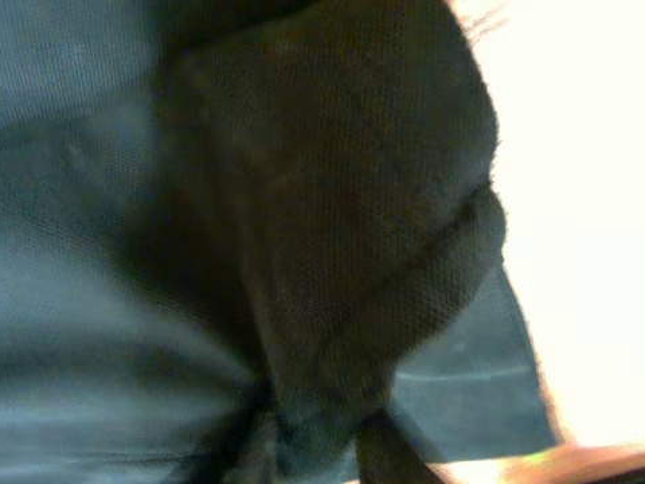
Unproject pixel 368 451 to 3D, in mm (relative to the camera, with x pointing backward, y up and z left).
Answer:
(-65, -31, -7)

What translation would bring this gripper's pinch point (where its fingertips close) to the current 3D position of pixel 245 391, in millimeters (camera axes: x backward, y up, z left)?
(-72, -23, 28)

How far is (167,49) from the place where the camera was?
0.318 feet

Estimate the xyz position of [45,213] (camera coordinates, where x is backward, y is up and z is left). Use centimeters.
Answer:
(-11.6, 0.8, 7.5)

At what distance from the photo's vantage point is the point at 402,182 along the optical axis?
0.279 ft

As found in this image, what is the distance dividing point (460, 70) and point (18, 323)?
14.6 cm

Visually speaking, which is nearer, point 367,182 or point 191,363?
point 367,182

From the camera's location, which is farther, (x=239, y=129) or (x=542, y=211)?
(x=542, y=211)

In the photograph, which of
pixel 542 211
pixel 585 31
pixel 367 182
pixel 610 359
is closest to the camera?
pixel 367 182

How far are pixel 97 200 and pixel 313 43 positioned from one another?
7.2 centimetres

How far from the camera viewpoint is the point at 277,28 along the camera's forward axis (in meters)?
0.09

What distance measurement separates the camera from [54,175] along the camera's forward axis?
0.11 m

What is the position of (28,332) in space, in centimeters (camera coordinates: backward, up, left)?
(-13.8, -2.9, 9.4)

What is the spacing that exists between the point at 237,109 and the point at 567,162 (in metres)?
0.10

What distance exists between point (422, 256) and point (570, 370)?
157mm

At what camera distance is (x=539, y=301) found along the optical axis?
0.17 meters

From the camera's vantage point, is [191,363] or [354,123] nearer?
[354,123]

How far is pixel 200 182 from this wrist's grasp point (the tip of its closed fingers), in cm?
6.0

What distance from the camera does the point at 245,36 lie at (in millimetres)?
93

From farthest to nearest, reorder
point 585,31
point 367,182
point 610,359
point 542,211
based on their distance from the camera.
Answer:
point 610,359
point 542,211
point 585,31
point 367,182

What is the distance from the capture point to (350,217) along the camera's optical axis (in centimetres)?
8.8

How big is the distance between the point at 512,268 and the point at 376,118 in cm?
9.7

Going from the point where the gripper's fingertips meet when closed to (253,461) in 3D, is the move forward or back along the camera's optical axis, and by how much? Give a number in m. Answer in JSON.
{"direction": "back", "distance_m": 0.036}

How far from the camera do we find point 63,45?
0.09 meters

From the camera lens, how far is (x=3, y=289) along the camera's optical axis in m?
0.13

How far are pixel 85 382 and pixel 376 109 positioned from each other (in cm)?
13.7

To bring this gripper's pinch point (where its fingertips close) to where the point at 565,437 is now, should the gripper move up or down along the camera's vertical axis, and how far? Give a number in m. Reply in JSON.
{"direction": "down", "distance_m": 0.072}
